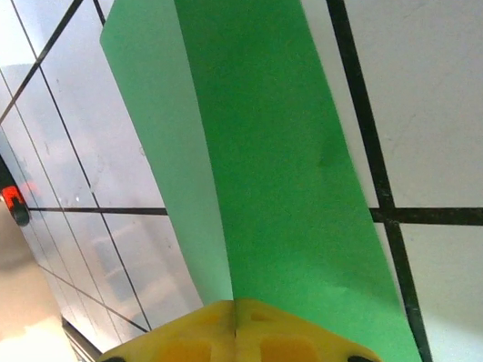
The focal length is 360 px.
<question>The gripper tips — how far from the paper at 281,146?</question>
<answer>46 mm</answer>
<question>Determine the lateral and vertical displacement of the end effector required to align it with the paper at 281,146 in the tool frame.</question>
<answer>right by 12 mm and up by 41 mm</answer>
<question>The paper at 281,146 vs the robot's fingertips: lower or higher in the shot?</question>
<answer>higher</answer>
